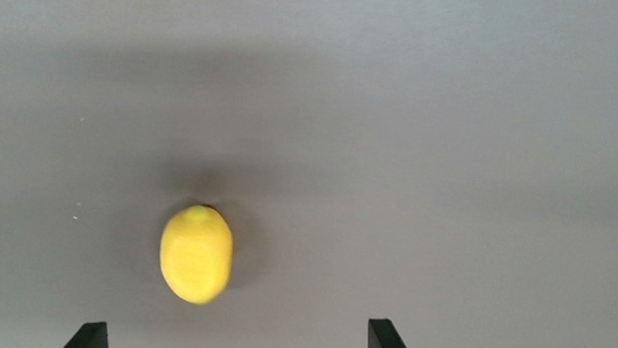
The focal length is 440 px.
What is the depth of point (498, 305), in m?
0.417
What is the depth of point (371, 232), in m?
0.405
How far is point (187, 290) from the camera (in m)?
0.378
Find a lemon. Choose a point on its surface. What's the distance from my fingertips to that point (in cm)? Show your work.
Where the fingertips would meet: pixel (238, 327), depth ≈ 16.4 cm
Lemon: pixel (197, 244), depth ≈ 36.7 cm
Forward = object depth - fingertip depth = 36.7 - 16.4 = 20.3 cm
Right of the fingertips ≈ -4.7 cm
Down from the fingertips ≈ 0.5 cm
Total distance = √(forward² + right² + down²) = √(20.3² + (-4.7)² + 0.5²) = 20.8 cm
